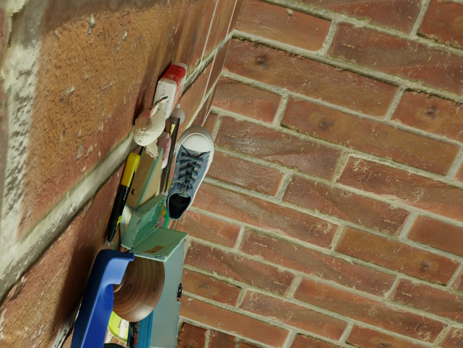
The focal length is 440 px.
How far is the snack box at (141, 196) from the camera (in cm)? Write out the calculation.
Edges: (158, 147), (128, 249)
Physical size across the line of sight ~ 21.3 cm
Apparent size = sqrt((158 - 128)**2 + (249 - 147)**2) = 106 px
Depth = focal length * physical size / apparent size = 440 * 21.3 / 106 = 88.4 cm
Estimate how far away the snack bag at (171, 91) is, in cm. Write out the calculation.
Edges: (185, 63), (165, 118)
Physical size across the line of sight ~ 11.0 cm
Apparent size = sqrt((185 - 165)**2 + (118 - 63)**2) = 59 px
Depth = focal length * physical size / apparent size = 440 * 11.0 / 59 = 82.0 cm
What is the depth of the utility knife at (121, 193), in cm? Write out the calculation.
Edges: (136, 153), (107, 242)
Physical size across the line of sight ~ 16.1 cm
Apparent size = sqrt((136 - 107)**2 + (242 - 153)**2) = 94 px
Depth = focal length * physical size / apparent size = 440 * 16.1 / 94 = 75.4 cm
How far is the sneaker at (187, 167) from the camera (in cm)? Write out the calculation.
Edges: (199, 126), (178, 219)
Physical size across the line of sight ~ 21.4 cm
Apparent size = sqrt((199 - 178)**2 + (219 - 126)**2) = 95 px
Depth = focal length * physical size / apparent size = 440 * 21.4 / 95 = 99.1 cm
